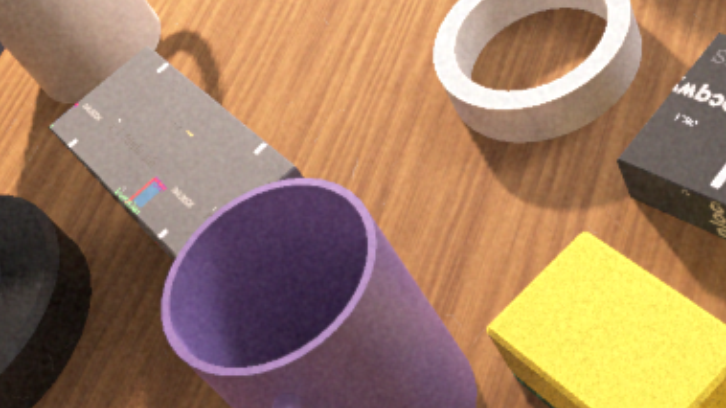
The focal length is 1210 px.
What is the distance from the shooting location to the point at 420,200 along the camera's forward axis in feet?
1.849

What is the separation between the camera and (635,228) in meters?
0.505

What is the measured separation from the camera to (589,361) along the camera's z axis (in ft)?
1.408

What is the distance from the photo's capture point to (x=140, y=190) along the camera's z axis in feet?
1.688
